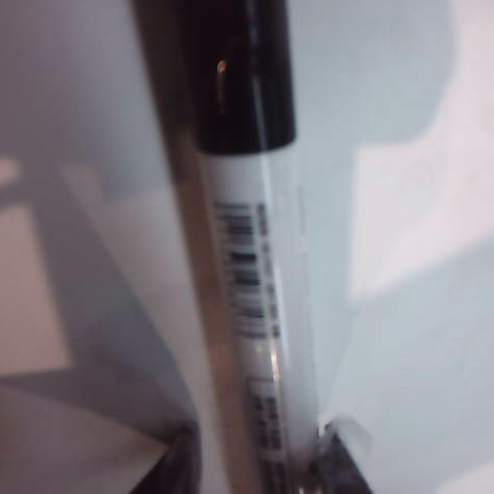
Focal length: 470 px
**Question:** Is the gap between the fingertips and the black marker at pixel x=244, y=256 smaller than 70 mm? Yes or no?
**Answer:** Yes

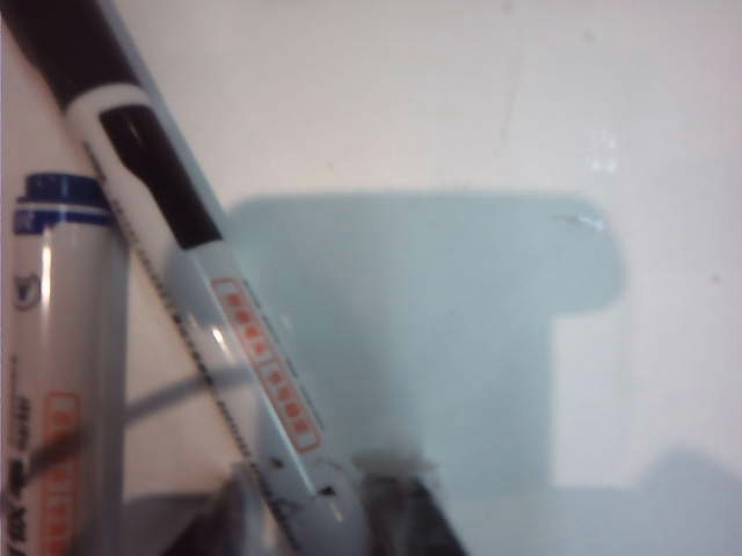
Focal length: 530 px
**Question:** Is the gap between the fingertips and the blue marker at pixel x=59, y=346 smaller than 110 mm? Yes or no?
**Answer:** Yes

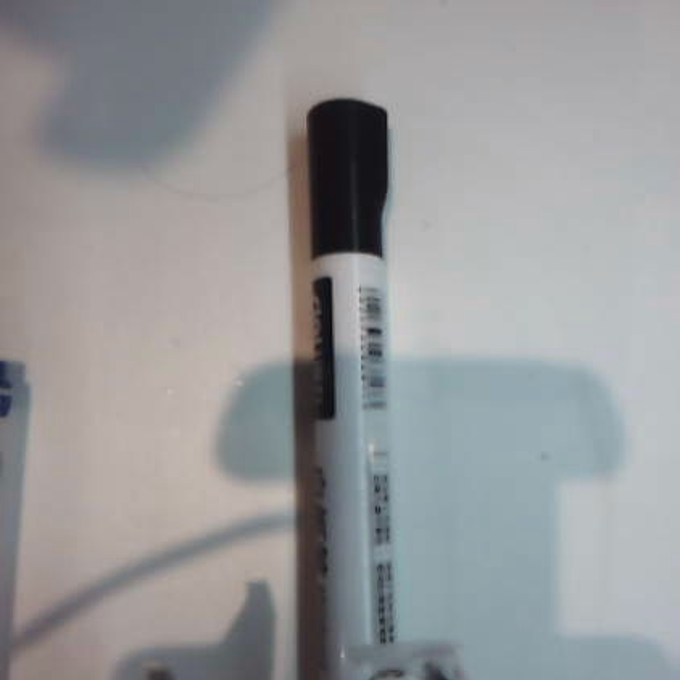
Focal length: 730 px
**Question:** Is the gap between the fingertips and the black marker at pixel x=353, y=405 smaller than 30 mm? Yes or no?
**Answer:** No

